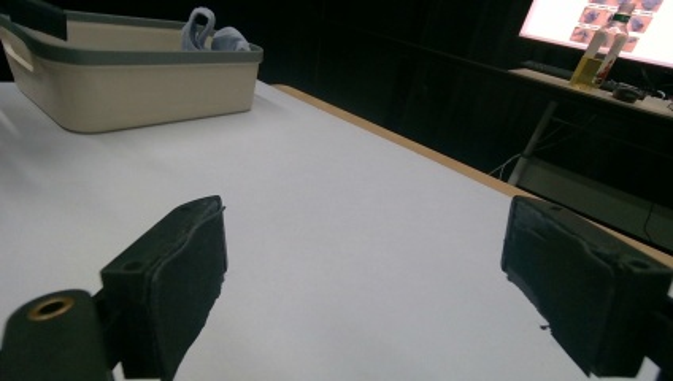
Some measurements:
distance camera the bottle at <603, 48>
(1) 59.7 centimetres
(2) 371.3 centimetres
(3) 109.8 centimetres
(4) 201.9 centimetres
(3) 109.8 centimetres

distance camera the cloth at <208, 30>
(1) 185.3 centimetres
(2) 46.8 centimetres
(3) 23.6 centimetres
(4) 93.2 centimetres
(2) 46.8 centimetres

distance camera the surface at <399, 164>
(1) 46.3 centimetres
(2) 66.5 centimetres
(1) 46.3 centimetres

